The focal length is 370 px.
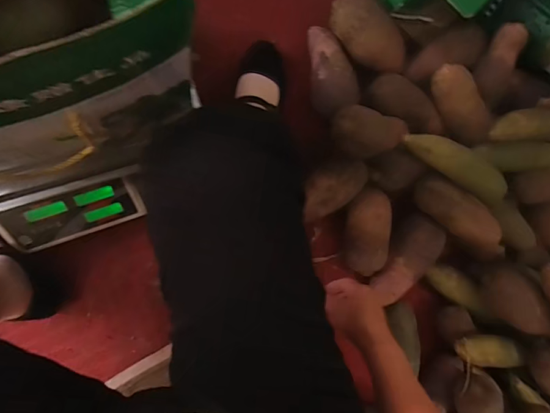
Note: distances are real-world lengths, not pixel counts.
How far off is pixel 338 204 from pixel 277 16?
33.8cm

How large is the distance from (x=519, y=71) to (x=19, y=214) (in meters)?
0.90

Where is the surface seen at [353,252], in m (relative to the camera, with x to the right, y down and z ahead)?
(0.141, 0.083, 0.664)

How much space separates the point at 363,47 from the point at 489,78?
235 mm

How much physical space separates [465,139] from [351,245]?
0.932 feet

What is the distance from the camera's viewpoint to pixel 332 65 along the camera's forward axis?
62.2 cm

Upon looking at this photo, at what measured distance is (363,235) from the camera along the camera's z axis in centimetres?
64.5

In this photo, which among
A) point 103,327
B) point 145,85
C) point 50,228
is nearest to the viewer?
point 145,85

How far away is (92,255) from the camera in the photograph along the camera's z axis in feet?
2.07

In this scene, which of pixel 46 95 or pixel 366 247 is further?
pixel 366 247

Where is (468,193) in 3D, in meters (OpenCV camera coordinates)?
(0.317, -0.021, 0.606)

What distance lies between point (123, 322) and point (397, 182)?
1.765 feet

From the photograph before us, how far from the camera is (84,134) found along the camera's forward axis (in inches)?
13.24

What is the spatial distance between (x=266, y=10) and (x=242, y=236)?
0.43 metres

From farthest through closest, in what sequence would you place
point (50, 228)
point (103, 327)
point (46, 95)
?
point (103, 327), point (50, 228), point (46, 95)

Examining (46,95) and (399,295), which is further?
(399,295)

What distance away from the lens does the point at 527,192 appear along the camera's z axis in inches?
26.95

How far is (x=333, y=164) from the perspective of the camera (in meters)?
0.61

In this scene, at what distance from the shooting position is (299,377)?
356 mm

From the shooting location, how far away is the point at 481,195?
0.60 meters

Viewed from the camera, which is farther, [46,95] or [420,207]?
[420,207]

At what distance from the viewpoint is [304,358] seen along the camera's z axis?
1.187 feet

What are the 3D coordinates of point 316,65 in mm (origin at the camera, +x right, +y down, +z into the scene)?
(73, -250, 653)
